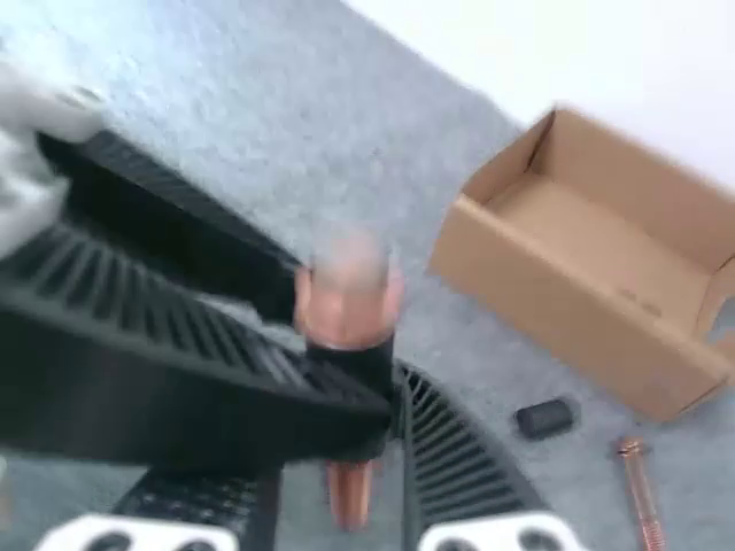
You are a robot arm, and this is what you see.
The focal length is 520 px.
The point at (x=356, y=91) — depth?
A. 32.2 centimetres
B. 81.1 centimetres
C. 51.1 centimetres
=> C.
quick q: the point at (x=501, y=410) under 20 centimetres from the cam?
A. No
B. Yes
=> A.
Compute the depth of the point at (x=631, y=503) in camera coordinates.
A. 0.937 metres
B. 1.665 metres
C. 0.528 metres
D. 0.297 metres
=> D.
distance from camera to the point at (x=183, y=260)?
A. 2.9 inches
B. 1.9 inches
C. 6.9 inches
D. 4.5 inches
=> D.
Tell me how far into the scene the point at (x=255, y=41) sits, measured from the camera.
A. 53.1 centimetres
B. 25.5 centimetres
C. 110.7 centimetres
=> A.
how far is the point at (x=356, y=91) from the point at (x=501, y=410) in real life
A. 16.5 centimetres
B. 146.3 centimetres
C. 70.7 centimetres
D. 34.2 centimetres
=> D.
